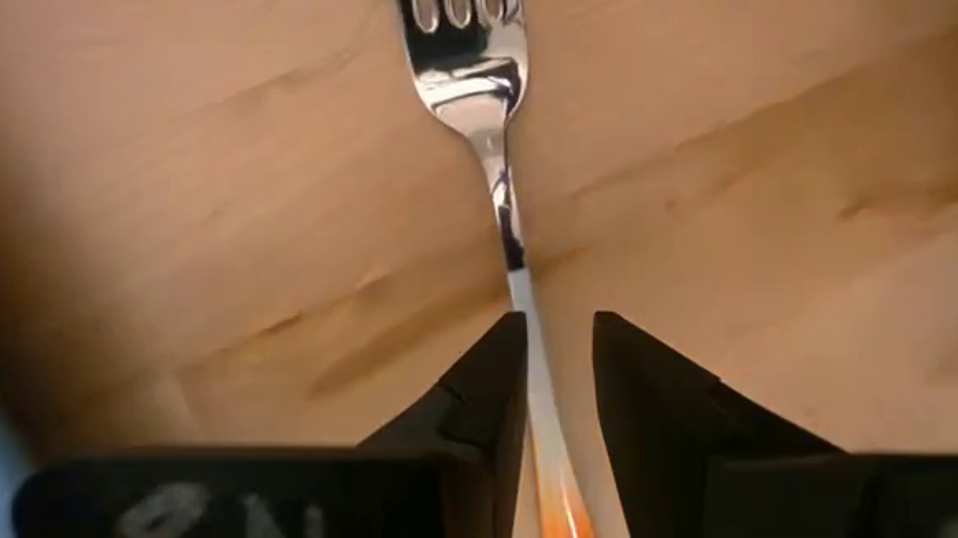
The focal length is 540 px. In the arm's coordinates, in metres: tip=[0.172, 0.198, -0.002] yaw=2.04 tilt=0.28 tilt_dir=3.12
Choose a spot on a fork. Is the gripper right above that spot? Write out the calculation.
Fork: pixel (483, 83)
Going straight down, the gripper lands at: (555, 322)
Offset right in the picture ~ -0.016 m
Offset up in the picture ~ 0.051 m
Picture right, in the arm's axes = (cos(yaw), sin(yaw)) = (cos(2.04), sin(2.04)) = (-0.452, 0.892)
Picture up, in the arm's axes = (-sin(yaw), cos(yaw)) = (-0.892, -0.452)
Move = offset right * picture right + offset up * picture up = -0.016 * (-0.452, 0.892) + 0.051 * (-0.892, -0.452) = (-0.038, -0.037) m
Goal = tip + move = (0.172, 0.198) + (-0.038, -0.037) = (0.134, 0.161) m
Length of the move = sqrt((-0.038)**2 + (-0.037)**2) = 0.053 m
Lined up (within 0.02 m)? 0.053 >= 0.02, so no
